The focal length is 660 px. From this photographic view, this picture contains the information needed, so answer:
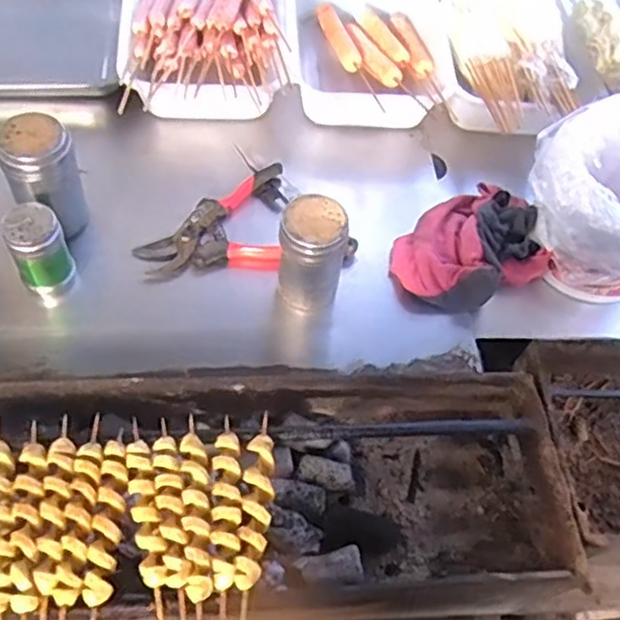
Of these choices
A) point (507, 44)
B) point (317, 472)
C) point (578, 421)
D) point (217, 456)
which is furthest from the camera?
point (507, 44)

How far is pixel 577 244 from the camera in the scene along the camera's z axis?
66.5 cm

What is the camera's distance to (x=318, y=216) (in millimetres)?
611

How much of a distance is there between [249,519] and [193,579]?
6.2 centimetres

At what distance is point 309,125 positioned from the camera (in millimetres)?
824

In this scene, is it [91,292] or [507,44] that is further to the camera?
[507,44]

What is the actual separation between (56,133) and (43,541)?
14.42 inches

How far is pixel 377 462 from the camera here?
671 millimetres

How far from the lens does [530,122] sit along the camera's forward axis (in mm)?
795

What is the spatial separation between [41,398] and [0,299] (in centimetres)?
17.7

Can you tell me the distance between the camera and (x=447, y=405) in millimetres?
677

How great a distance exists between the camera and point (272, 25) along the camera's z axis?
2.562 feet

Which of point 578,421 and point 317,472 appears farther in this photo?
point 578,421

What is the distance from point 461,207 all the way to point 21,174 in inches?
18.51

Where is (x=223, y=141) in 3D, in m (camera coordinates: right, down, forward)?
(-0.105, -0.205, 0.806)

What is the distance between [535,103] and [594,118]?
12.4 cm

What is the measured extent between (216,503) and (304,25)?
661 millimetres

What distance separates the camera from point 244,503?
0.54 m

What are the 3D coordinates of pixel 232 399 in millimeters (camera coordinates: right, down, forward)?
(-74, 85, 635)

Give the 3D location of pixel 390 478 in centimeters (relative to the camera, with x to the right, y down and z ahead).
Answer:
(8.1, 16.9, 66.3)

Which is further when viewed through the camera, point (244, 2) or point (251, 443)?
point (244, 2)

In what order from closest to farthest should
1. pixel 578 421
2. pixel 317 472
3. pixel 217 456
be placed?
pixel 217 456, pixel 317 472, pixel 578 421

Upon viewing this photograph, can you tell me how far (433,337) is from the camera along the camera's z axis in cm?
70.1
